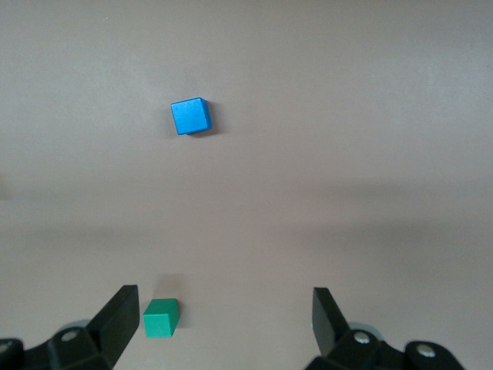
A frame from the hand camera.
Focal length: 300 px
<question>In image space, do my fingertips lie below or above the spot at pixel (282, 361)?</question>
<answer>Above</answer>
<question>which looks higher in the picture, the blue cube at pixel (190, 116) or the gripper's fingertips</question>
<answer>The blue cube at pixel (190, 116)</answer>
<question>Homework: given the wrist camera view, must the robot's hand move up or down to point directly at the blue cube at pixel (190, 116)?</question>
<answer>Up</answer>
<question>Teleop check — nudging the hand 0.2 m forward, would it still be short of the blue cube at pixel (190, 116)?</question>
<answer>Yes</answer>
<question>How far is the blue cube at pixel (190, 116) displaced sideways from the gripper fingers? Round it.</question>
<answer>Left 0.08 m</answer>
